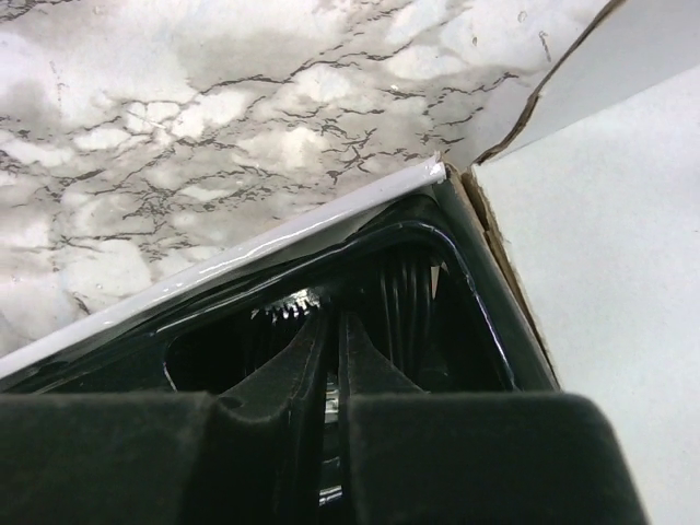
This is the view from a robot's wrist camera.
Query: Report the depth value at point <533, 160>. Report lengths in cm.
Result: Around 16.5 cm.
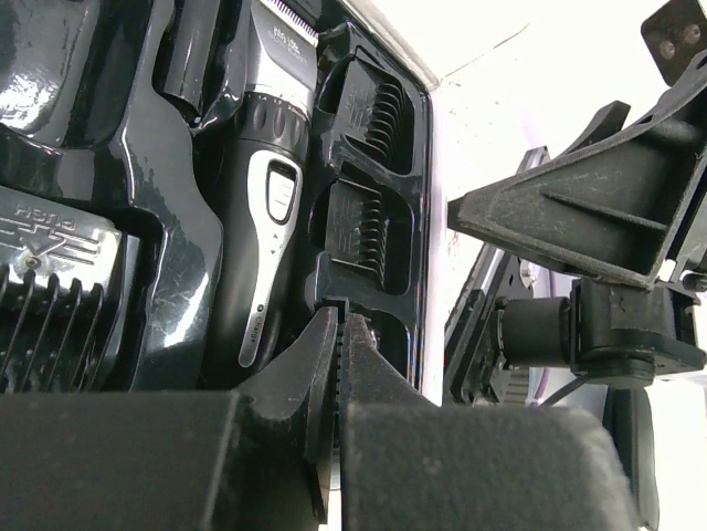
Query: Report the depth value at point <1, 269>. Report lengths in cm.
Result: Around 9.7 cm.
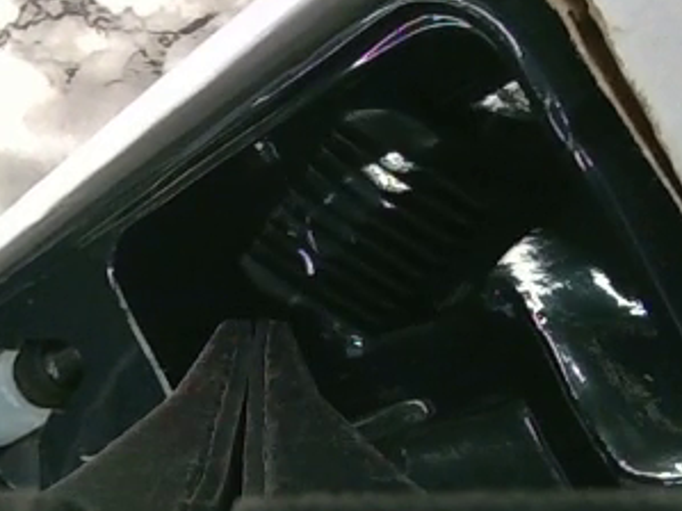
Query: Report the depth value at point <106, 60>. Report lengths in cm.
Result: Around 23.5 cm.
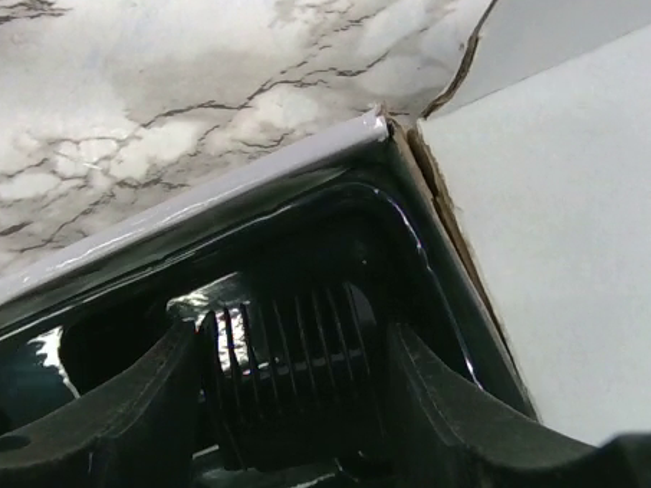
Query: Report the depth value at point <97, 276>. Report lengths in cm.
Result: Around 13.9 cm.
